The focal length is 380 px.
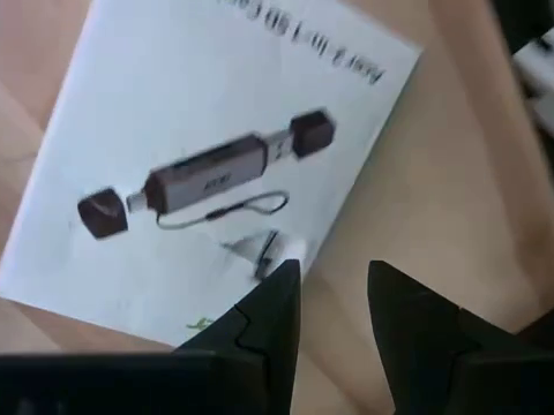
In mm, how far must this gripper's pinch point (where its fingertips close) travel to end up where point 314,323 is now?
36

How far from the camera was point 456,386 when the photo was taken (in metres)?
0.056

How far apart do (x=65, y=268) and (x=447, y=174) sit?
0.410ft

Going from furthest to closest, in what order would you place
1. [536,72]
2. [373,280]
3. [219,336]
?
[536,72] → [373,280] → [219,336]

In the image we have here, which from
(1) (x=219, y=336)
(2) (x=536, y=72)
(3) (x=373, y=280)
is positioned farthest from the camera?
(2) (x=536, y=72)

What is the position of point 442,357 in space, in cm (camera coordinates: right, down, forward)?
(2.8, 2.5, 6.0)

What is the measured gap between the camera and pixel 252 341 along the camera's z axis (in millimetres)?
61

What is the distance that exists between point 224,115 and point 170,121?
14 millimetres

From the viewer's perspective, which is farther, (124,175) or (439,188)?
(439,188)

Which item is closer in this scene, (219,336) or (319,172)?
(219,336)

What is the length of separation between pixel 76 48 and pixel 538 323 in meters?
0.187

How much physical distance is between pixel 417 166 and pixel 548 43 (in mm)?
58

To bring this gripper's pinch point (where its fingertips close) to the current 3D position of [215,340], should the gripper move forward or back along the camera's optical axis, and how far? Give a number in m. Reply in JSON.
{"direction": "back", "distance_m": 0.047}

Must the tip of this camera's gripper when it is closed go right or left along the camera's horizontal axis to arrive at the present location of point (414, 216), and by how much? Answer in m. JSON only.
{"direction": "right", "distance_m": 0.031}

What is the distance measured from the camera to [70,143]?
10.1 centimetres

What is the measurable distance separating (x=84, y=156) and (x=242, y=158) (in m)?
0.042

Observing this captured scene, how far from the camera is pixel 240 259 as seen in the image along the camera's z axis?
0.115 meters

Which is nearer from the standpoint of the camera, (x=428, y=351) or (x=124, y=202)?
(x=428, y=351)

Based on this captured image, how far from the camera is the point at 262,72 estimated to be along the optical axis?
10.0 cm

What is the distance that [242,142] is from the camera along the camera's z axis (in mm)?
105

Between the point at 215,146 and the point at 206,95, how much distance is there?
14 millimetres

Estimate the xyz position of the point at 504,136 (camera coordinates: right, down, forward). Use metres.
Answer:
(0.080, -0.025, 0.126)

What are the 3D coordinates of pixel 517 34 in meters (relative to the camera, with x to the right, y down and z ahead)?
(0.077, -0.056, 0.115)

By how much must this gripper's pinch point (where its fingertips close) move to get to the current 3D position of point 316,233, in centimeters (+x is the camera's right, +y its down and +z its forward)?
(-0.5, -1.2, 0.7)

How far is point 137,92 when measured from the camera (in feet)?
0.325

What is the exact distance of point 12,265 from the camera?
11.0cm

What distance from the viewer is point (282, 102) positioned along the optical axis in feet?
0.338
